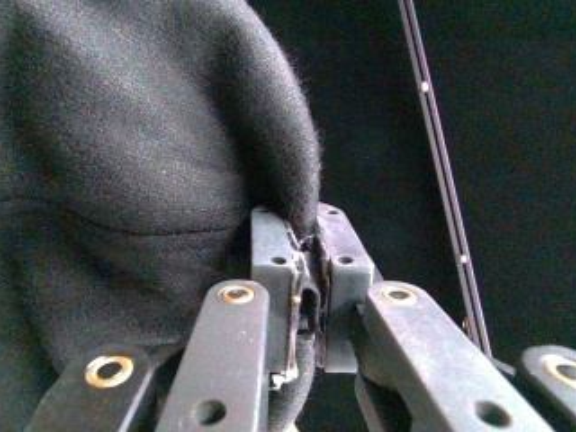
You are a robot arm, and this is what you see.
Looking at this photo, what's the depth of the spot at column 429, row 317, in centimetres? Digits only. 6.9
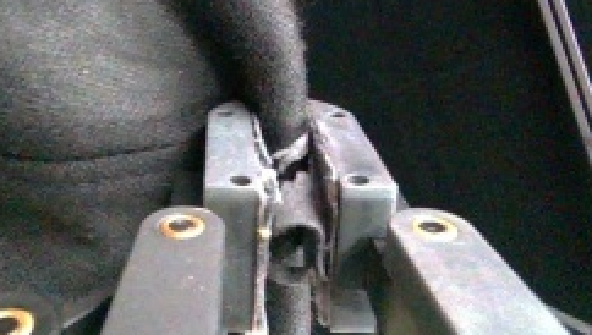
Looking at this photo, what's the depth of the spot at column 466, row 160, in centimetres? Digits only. 125.3
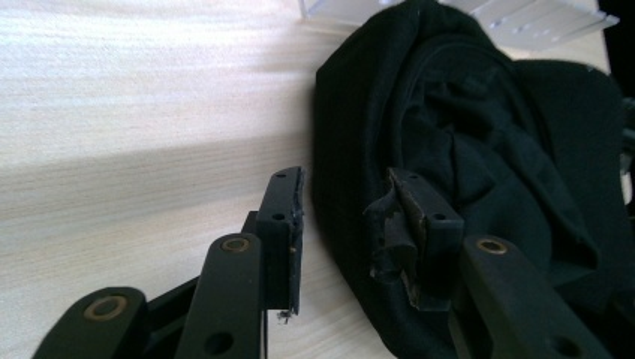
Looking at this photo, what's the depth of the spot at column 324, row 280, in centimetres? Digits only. 17.3
